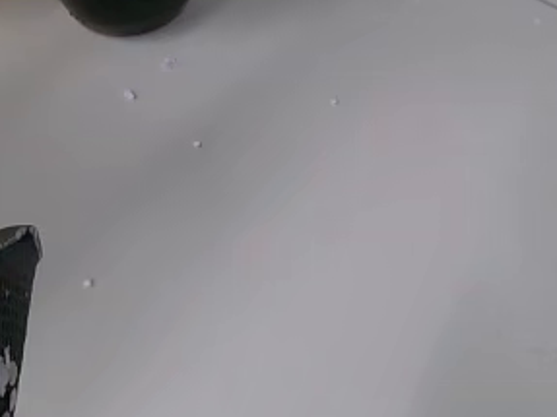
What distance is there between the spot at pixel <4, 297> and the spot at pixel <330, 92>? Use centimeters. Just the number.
21.1

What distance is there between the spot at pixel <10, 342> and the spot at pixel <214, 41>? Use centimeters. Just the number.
22.1

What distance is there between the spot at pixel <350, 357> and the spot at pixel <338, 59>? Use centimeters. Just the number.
11.8

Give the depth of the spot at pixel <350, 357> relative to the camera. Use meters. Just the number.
0.225

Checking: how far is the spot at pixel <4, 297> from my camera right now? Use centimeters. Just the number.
8.3

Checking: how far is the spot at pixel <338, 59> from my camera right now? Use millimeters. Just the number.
290

